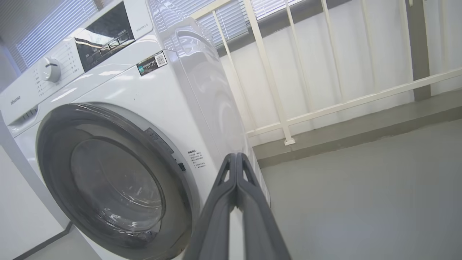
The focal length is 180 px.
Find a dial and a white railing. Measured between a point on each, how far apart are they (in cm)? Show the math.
Dial: at (50, 69), depth ≈ 39.4 cm
White railing: at (414, 84), depth ≈ 91.4 cm
Difference in the image plane ≈ 140.0 cm
Depth difference = 91.4 − 39.4 = 52.0 cm
Total distance = √(difference in the image plane² + depth difference²) = √(140.0² + 52.0²) = 149.3 cm
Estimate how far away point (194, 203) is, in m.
0.395
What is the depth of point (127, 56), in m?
0.357
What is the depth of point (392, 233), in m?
0.512
